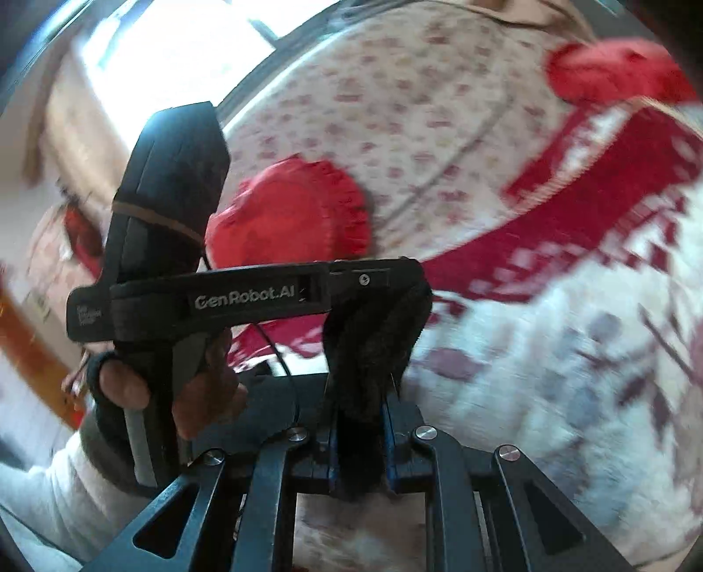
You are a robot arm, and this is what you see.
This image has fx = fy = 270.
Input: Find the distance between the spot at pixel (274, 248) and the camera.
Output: about 52.9cm
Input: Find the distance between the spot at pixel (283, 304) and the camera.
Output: about 8.2cm
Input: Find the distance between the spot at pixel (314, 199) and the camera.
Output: about 47.7cm
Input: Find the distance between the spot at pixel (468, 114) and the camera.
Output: about 39.6cm
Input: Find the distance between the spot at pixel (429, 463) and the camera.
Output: about 6.9cm
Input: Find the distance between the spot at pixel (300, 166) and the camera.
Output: about 46.7cm
